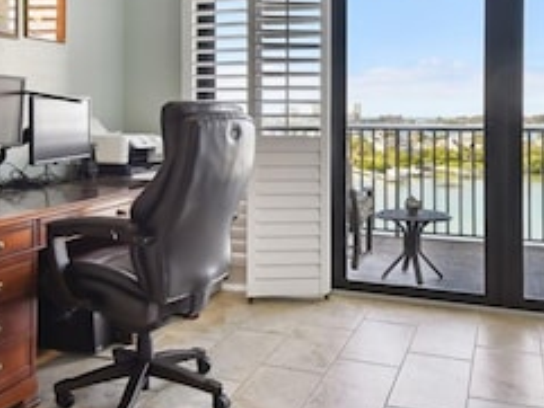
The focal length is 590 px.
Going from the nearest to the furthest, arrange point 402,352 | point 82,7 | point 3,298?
point 3,298, point 402,352, point 82,7

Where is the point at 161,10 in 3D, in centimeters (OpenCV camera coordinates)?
(-75, -133, 383)

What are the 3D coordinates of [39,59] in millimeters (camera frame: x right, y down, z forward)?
(-1314, -833, 3249)

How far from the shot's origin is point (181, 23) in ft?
12.2

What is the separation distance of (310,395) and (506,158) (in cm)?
171

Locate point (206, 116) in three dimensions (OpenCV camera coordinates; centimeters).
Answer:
(-23, -32, 205)

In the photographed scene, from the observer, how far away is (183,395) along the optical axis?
2.52 m

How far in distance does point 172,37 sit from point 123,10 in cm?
43

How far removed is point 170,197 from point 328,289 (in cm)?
184

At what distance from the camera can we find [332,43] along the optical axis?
3514 mm

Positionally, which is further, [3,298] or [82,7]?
[82,7]

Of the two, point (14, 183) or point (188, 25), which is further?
point (188, 25)

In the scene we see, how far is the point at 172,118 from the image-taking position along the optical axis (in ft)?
6.66

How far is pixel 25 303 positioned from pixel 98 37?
2.01 metres

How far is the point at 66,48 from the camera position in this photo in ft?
11.3

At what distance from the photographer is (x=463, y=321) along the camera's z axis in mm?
3309

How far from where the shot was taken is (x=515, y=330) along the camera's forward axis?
3.18 metres

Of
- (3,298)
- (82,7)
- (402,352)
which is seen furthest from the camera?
(82,7)

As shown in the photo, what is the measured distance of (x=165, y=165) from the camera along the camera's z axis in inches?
81.4

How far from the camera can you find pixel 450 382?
2602mm

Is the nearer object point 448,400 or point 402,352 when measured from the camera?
point 448,400

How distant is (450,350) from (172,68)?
7.81 ft

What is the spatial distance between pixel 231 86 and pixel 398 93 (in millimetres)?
1388
